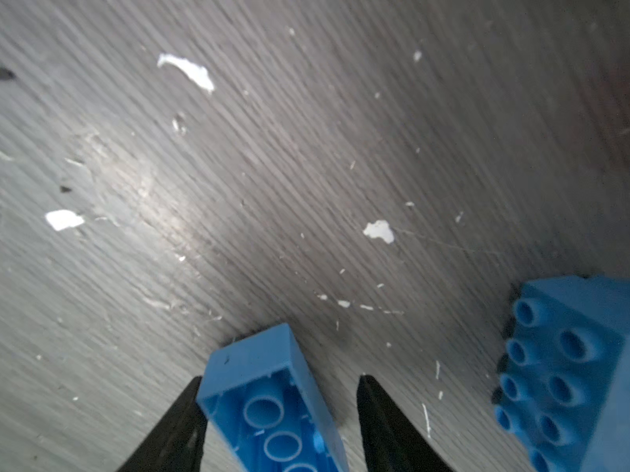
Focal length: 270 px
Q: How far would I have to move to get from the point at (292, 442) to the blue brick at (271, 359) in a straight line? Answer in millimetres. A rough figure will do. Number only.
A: 31
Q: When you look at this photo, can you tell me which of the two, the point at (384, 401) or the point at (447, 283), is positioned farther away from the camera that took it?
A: point at (447, 283)
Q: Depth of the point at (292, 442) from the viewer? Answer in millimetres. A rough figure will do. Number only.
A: 88
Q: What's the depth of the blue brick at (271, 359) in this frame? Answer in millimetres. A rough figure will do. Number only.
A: 80
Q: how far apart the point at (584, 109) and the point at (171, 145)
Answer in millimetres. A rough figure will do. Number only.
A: 127
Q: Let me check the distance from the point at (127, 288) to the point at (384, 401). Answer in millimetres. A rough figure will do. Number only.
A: 91
